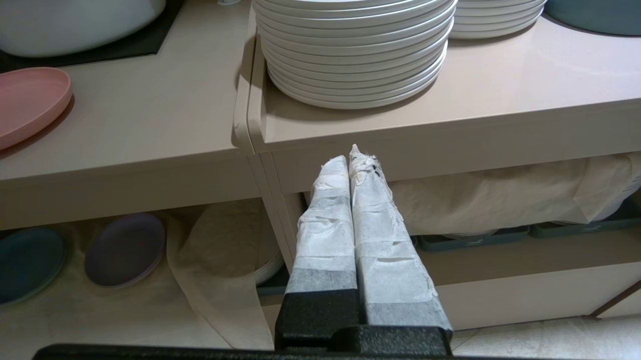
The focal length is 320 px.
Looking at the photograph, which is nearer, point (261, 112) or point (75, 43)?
point (261, 112)

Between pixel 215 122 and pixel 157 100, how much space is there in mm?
113

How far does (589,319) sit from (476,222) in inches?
26.44

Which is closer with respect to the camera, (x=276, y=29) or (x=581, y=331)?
(x=276, y=29)

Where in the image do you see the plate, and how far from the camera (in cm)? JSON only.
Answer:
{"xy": [27, 102], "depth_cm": 45.9}

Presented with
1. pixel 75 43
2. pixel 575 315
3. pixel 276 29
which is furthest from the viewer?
pixel 575 315

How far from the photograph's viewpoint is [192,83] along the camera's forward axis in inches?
18.37

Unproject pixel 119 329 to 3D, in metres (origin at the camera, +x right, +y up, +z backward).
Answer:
(-0.450, -0.333, -0.709)

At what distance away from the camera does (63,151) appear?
1.278 feet

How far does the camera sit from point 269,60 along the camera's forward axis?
1.294ft

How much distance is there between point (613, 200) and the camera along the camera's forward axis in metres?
0.66

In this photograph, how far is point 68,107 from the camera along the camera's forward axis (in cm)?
45.8

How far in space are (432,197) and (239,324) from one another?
0.52 metres

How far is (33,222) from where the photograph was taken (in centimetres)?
42.2

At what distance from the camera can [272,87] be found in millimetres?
432

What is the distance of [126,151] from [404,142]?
32.5 centimetres

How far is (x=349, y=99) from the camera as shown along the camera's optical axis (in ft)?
1.18

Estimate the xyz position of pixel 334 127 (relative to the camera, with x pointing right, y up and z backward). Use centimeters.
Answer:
(1.3, 5.9, -36.7)
